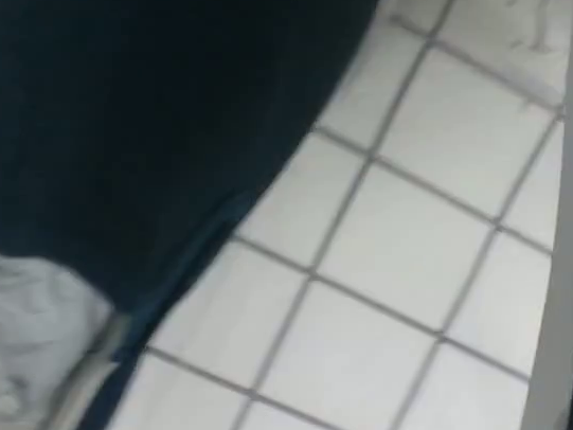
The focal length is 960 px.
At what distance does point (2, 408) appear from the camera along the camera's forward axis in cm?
26.9

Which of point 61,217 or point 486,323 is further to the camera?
point 486,323

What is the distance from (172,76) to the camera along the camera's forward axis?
26.0cm

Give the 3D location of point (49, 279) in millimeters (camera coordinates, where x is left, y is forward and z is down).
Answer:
(64, 264, 17)

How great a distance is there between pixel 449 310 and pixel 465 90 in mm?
69

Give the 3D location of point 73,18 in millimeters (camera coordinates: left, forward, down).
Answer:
(54, 253, -50)

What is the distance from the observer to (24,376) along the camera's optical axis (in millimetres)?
268

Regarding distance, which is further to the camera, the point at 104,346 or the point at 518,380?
the point at 518,380

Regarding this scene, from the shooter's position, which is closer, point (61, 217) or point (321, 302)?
point (61, 217)

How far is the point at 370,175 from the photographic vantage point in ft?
0.96

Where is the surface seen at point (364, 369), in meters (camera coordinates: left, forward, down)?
(-0.024, 0.297, 0.048)

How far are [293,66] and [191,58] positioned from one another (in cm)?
3.1

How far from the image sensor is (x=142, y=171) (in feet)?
0.84

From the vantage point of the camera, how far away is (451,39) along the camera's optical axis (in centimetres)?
29.3

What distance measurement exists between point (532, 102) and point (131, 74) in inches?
4.94

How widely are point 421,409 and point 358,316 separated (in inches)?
1.48

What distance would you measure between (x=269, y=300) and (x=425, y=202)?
57 millimetres

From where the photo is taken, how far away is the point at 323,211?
0.953 feet

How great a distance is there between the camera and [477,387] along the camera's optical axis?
0.30 metres

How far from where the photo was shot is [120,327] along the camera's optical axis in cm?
25.7

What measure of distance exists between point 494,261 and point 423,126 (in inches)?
1.93
